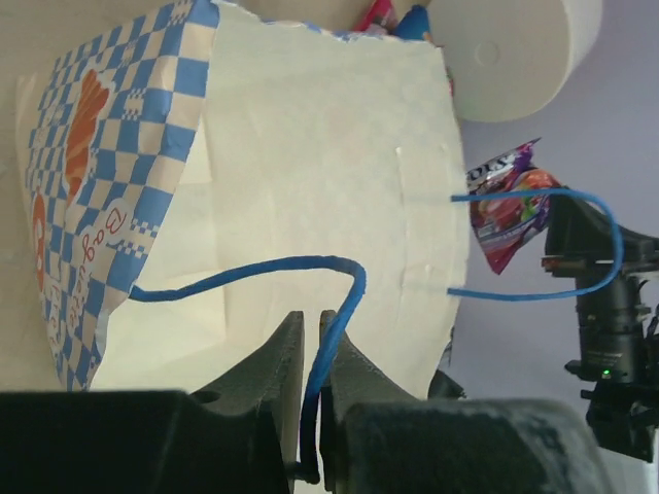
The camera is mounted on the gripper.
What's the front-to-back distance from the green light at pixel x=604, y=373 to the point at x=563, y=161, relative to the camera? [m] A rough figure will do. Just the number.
0.37

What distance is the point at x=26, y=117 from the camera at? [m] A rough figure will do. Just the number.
0.31

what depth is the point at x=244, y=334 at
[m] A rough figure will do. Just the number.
0.50

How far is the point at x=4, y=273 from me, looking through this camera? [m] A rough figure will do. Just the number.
0.32

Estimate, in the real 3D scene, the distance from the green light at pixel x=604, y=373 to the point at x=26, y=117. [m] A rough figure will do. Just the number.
0.56

